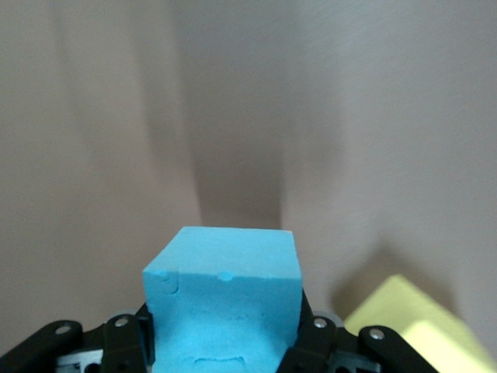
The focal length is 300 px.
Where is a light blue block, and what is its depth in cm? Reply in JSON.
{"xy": [223, 287], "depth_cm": 11.3}
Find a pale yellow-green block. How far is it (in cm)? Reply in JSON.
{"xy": [397, 306], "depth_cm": 18.7}
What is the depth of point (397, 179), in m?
0.21
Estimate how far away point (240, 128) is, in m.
0.23
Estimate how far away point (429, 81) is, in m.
0.19
